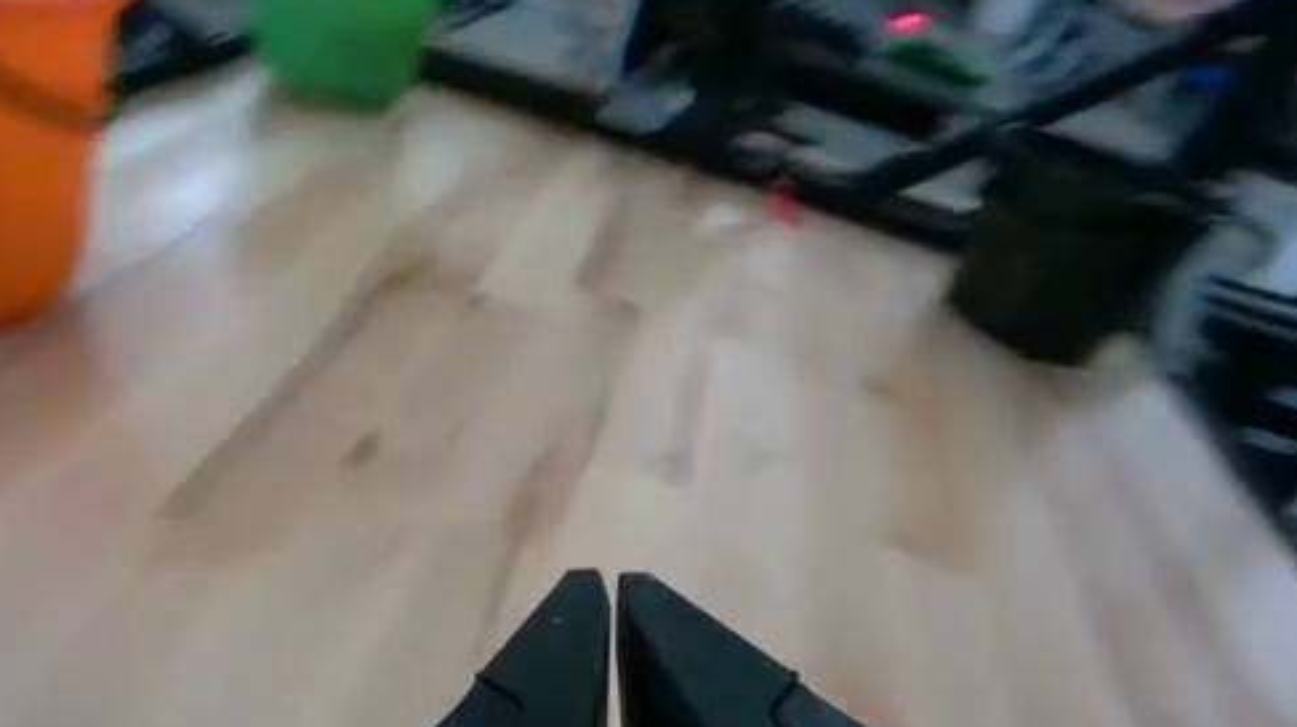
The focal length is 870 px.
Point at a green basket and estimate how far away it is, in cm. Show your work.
Pixel: (342, 19)
Edges: (259, 39), (422, 39)
Span in pixels = 422 - 259 = 163 px
True span: about 11.5 cm
Depth = focal length * true span / span in pixels = 870 * 11.5 / 163 = 61.4 cm
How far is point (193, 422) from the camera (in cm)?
32.7
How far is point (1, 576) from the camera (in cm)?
25.5
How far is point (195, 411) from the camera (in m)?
0.332
